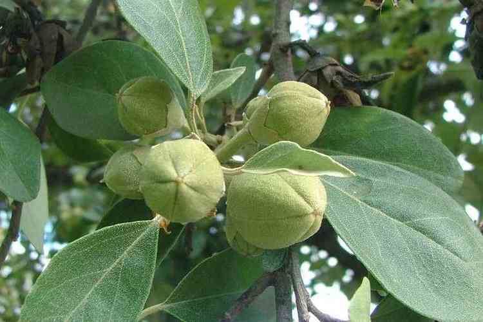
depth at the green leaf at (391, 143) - 319 millimetres
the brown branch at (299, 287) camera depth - 288 millimetres
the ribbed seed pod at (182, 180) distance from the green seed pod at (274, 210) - 26 millimetres
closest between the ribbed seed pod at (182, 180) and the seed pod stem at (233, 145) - the ribbed seed pod
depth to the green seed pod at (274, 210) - 256 millimetres
